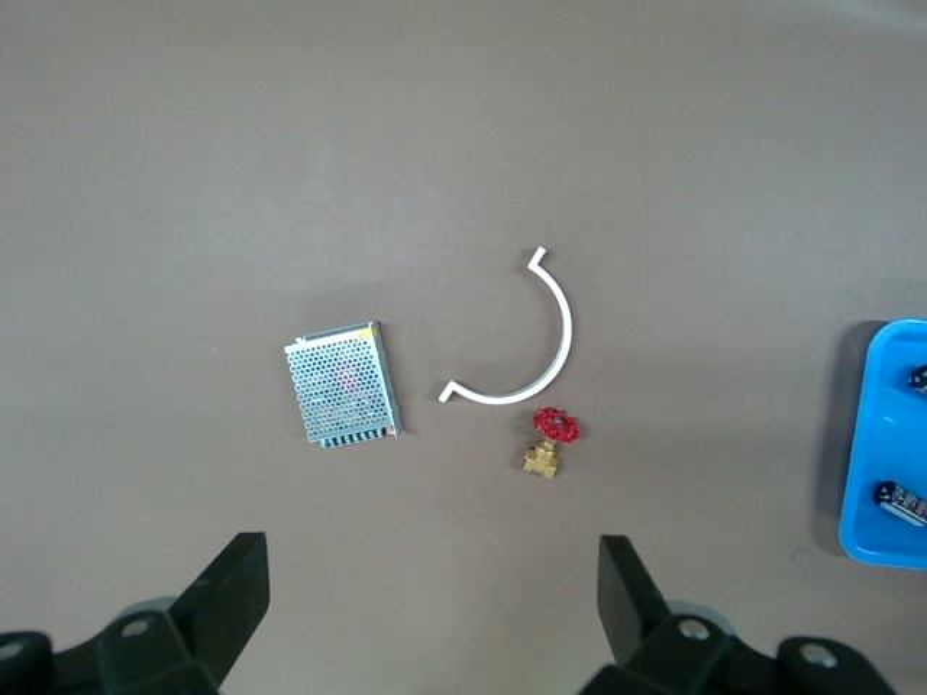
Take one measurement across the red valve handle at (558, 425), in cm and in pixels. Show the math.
Actual size ≈ 5.2 cm
Edges: (533, 417), (580, 433)
Apparent size = √((580 − 533)² + (433 − 417)²) = 50 px
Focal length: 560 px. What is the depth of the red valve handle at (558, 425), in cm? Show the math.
Depth = focal length × actual size / apparent size = 560 × 5.2 / 50 = 58.2 cm
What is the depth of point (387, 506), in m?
0.66
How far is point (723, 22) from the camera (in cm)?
57.3
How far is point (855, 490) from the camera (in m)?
0.58
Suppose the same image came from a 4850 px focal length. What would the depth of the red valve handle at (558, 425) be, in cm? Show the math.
Depth = focal length × actual size / apparent size = 4850 × 5.2 / 50 = 504.4 cm
